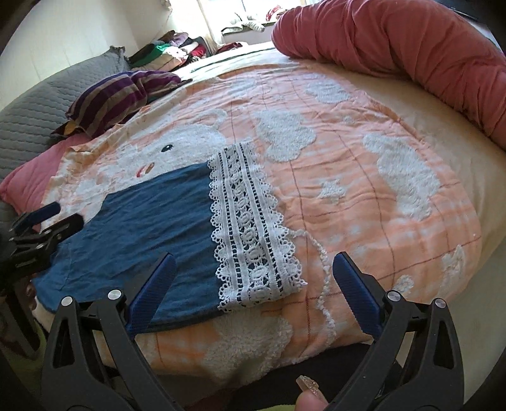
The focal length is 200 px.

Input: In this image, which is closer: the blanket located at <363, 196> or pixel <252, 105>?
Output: the blanket located at <363, 196>
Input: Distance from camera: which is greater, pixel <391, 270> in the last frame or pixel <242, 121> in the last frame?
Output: pixel <242, 121> in the last frame
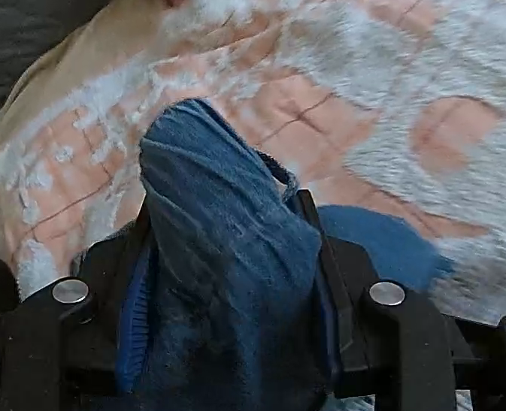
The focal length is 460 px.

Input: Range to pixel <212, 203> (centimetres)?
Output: 9.2 centimeters
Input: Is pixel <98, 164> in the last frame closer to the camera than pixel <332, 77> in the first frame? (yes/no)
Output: yes
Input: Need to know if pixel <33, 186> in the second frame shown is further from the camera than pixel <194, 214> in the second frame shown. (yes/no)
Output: yes
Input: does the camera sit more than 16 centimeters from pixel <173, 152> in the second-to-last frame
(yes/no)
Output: yes
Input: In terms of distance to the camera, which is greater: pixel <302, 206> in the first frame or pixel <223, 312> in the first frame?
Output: pixel <302, 206> in the first frame
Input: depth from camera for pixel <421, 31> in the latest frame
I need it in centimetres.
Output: 28.3 centimeters
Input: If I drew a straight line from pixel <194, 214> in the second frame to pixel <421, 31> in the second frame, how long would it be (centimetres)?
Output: 25.8 centimeters
